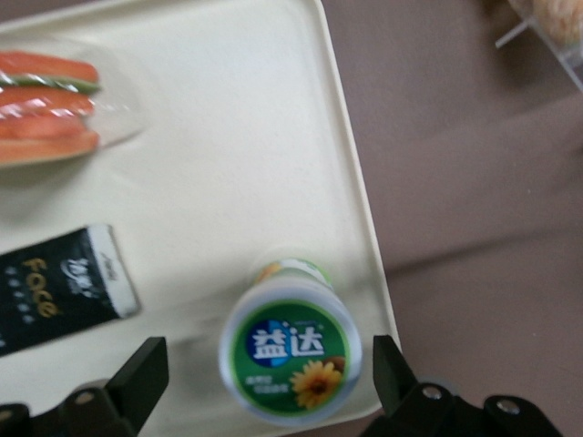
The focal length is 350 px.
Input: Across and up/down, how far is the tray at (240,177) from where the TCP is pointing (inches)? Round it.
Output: left by 1 in / up by 3 in
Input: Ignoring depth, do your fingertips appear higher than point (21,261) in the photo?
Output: no
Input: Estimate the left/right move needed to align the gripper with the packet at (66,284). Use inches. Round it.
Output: left by 4 in
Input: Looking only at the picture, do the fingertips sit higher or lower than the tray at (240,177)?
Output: lower
